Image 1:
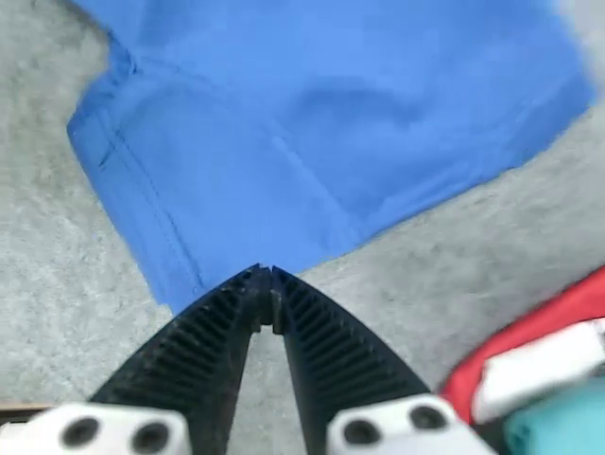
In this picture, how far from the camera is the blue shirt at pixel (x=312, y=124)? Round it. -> 0.20 meters
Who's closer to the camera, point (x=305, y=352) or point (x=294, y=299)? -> point (x=305, y=352)
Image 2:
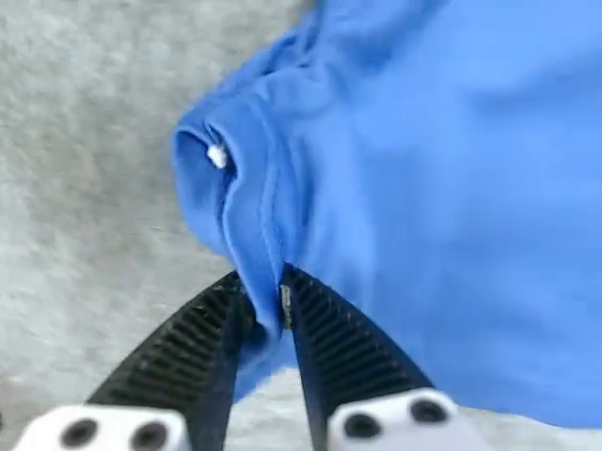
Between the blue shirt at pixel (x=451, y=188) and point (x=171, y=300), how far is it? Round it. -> 0.11 meters
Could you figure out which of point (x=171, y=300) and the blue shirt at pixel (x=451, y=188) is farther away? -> point (x=171, y=300)
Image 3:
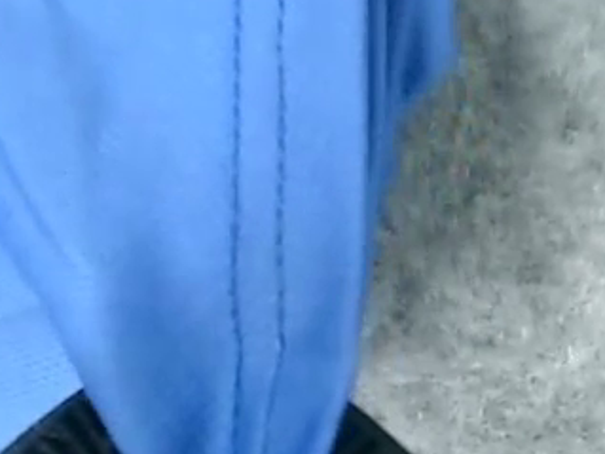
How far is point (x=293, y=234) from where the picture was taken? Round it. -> 0.11 meters
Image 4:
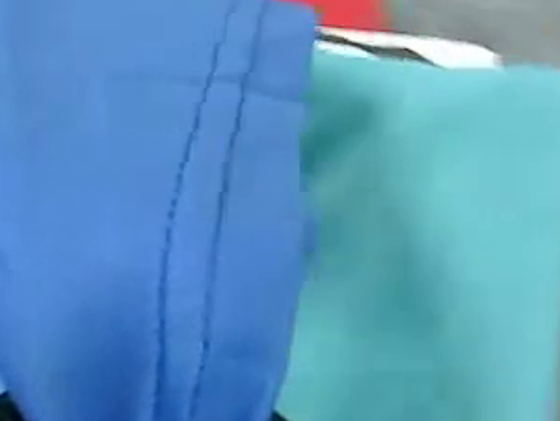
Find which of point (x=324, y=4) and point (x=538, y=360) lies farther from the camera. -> point (x=324, y=4)
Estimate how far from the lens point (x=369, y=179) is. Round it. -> 0.21 meters
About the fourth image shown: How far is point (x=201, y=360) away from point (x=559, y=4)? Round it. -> 0.24 meters
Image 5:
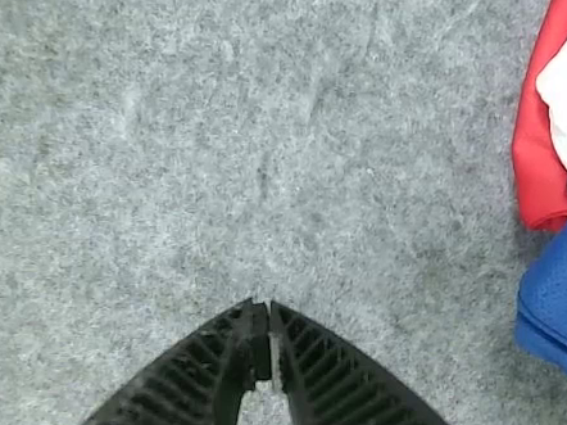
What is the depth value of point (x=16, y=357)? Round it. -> 0.20 meters
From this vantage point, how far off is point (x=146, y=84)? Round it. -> 0.20 meters
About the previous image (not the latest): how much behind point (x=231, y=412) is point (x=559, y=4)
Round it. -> 0.20 meters
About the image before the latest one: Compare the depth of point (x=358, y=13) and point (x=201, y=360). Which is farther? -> point (x=358, y=13)
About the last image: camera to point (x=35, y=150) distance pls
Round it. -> 0.19 meters
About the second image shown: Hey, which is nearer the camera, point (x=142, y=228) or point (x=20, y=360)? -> point (x=142, y=228)
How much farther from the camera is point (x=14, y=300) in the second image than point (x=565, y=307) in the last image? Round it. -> 0.03 meters
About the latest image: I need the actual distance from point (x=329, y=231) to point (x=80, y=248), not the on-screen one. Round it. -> 0.08 meters
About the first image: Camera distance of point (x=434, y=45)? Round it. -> 0.19 meters
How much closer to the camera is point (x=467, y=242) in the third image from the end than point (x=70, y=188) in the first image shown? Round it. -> 0.04 meters
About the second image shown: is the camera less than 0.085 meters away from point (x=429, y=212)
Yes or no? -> no
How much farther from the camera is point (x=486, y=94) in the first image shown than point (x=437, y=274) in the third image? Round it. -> 0.03 meters
